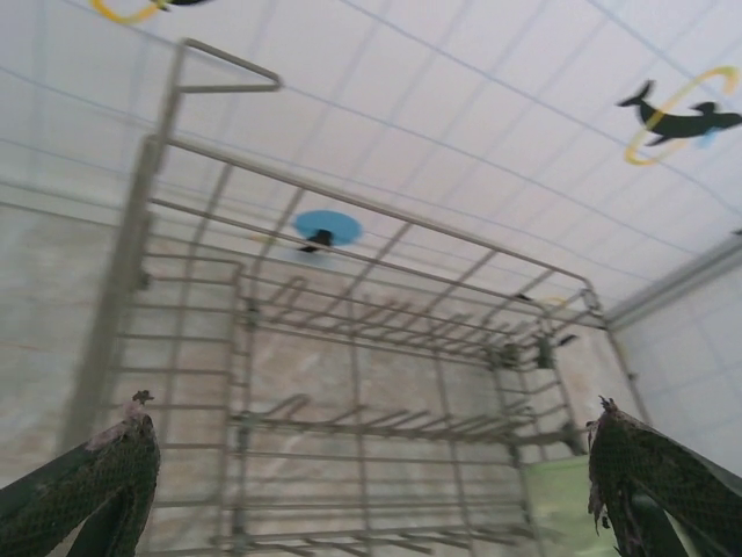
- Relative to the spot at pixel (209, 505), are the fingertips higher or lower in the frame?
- Higher
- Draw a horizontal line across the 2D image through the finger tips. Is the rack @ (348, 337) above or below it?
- Above
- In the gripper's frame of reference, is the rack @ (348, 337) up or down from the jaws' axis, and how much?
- Down 22.6 centimeters
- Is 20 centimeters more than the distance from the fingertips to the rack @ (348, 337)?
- No
